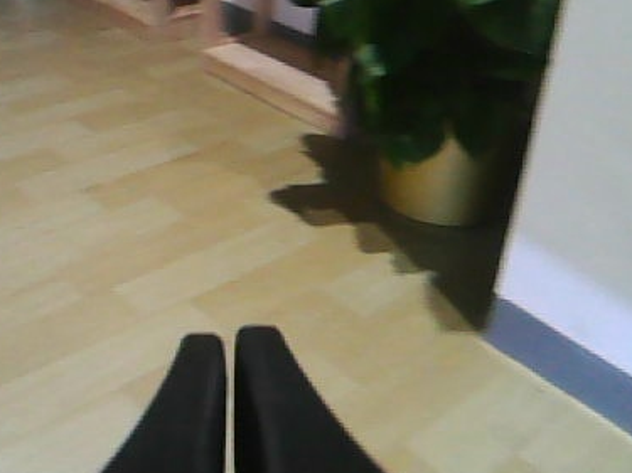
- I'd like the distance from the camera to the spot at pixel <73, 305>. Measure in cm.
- From where the picture was taken, the spot at pixel <73, 305> is about 158.8 centimetres away.
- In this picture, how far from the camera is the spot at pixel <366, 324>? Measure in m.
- The spot at pixel <366, 324> is at a depth of 1.643 metres.
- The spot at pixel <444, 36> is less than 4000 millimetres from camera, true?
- yes
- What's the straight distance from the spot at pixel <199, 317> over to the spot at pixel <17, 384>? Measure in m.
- The spot at pixel <199, 317> and the spot at pixel <17, 384> sit about 0.361 metres from each other.
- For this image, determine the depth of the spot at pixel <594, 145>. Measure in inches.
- From where the picture was taken, the spot at pixel <594, 145> is about 52.9 inches away.
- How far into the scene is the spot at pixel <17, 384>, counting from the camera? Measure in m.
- The estimated depth of the spot at pixel <17, 384> from the camera is 1.399 metres.
